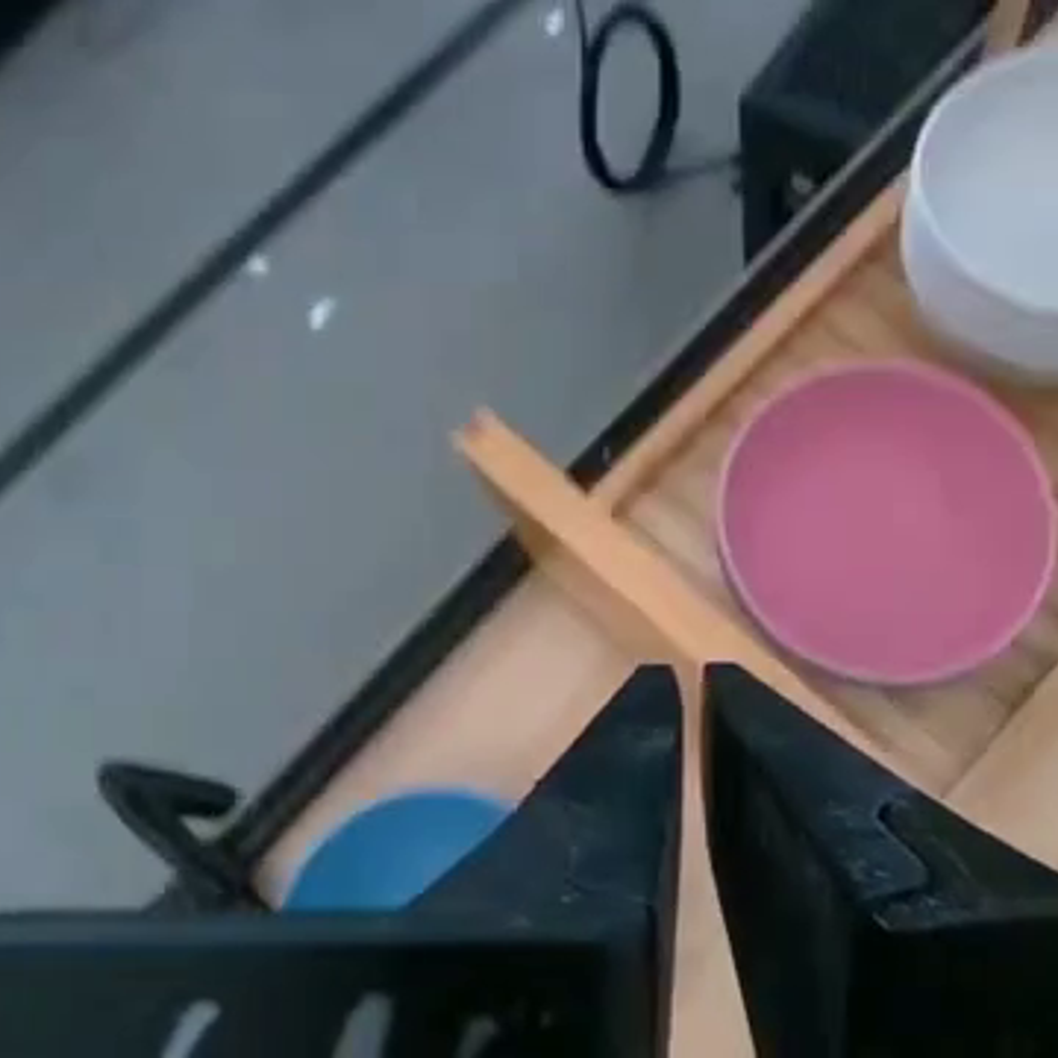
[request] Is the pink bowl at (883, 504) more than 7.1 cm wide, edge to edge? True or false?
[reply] true
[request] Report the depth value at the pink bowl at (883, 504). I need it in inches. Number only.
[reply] 18.3
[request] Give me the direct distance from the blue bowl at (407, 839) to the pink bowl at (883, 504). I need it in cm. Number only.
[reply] 27.7
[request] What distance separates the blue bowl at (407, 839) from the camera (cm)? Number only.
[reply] 44.2
